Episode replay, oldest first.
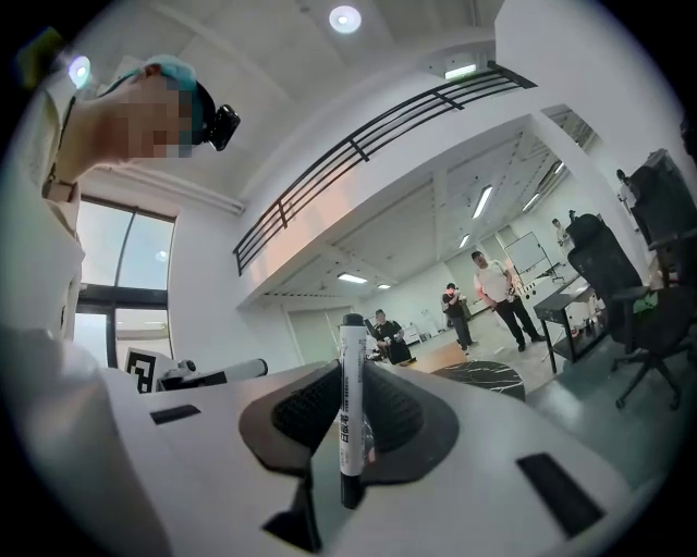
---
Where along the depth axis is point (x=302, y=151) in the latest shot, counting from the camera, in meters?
It's roughly 2.84 meters from the lens.

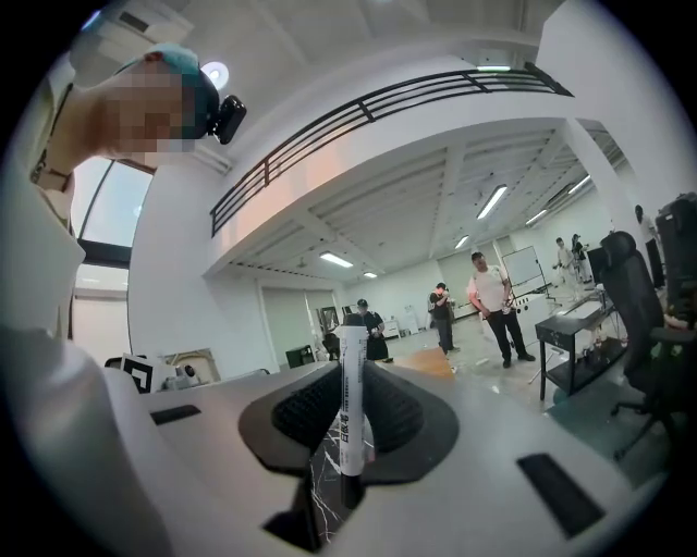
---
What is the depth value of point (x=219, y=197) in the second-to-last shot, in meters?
Maybe 3.07 meters.

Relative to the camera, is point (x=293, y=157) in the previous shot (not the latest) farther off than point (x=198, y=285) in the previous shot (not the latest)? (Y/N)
Y.

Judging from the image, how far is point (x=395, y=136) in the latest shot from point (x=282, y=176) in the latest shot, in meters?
Approximately 1.29 meters.

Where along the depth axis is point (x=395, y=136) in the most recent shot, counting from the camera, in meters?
1.19 meters from the camera.

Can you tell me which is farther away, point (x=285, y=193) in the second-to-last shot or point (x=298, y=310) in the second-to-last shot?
Point (x=298, y=310) in the second-to-last shot, by depth.

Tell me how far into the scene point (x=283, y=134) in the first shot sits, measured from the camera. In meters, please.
The camera is 2.69 meters from point (x=283, y=134) in the first shot.

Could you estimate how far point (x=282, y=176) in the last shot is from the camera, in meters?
1.64 meters.

